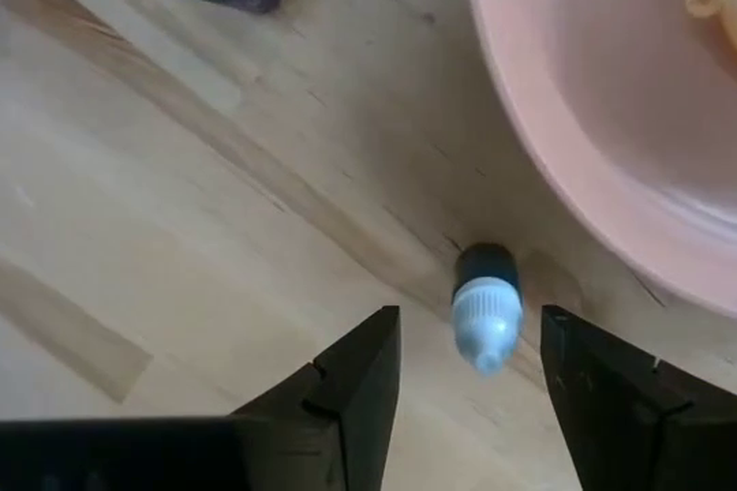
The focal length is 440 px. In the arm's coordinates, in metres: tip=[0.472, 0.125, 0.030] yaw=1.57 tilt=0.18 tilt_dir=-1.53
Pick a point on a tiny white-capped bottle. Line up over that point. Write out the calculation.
Tiny white-capped bottle: at (487, 300)
Spot straight below the gripper: (475, 321)
Error right in the picture ≈ 0.003 m
Error up in the picture ≈ 0.008 m
Picture right, in the arm's axes = (cos(yaw), sin(yaw)) = (cos(1.57), sin(1.57)) = (0.001, 1.000)
Picture up, in the arm's axes = (-sin(yaw), cos(yaw)) = (-1.000, 0.001)
Move = error right × picture right + error up × picture up = 0.003 × (0.001, 1.000) + 0.008 × (-1.000, 0.001) = (-0.008, 0.003) m
New position = tip + move = (0.472, 0.125) + (-0.008, 0.003) = (0.464, 0.128) m
Distance to move = √((-0.008)² + 0.003²) = 0.009 m
Already lined up (within 0.02 m)? 0.009 < 0.02, so yes
